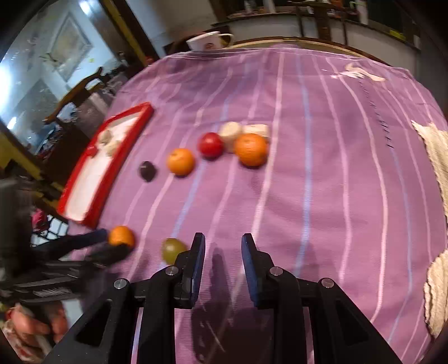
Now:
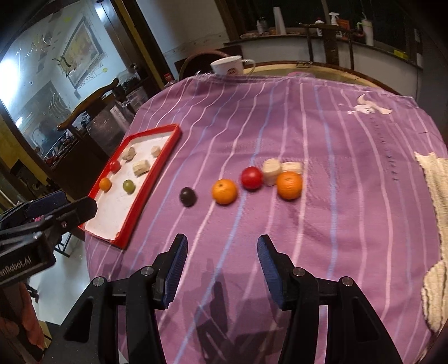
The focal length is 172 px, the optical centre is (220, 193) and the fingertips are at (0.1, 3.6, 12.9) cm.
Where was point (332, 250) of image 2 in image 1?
[303, 228]
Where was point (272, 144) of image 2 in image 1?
[240, 110]
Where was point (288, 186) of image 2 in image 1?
[247, 150]
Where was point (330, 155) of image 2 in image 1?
[307, 118]
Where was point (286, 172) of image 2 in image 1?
[245, 134]
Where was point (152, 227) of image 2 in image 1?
[116, 205]
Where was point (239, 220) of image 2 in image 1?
[194, 192]
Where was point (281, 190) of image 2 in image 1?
[240, 155]
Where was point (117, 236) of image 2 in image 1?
[84, 216]
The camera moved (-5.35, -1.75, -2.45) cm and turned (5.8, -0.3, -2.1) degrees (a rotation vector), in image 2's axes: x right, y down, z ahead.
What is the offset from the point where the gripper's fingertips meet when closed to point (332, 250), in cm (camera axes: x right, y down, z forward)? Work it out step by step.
Same point in image 1: (303, 228)
Lens distortion: too large to triangulate
Depth ≈ 15.7 cm
Right of the camera ≈ 12.6 cm
Down from the camera ≈ 6.5 cm
Offset = (right, down, depth) − fingertips = (12.6, 6.5, 15.7) − (0.1, 3.6, 12.9) = (12.5, 2.9, 2.8) cm
If I closed now, would that point be between the fingertips? no
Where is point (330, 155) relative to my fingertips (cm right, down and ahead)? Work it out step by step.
Same point in image 1: (307, 118)
Lens distortion: too large to triangulate
Depth ≈ 23.2 cm
Right of the camera ≈ 17.6 cm
Down from the camera ≈ -6.1 cm
Offset = (right, down, depth) − fingertips = (17.6, -6.1, 23.2) − (0.1, 3.6, 12.9) = (17.5, -9.7, 10.3) cm
If I closed now, would that point be between the fingertips? no
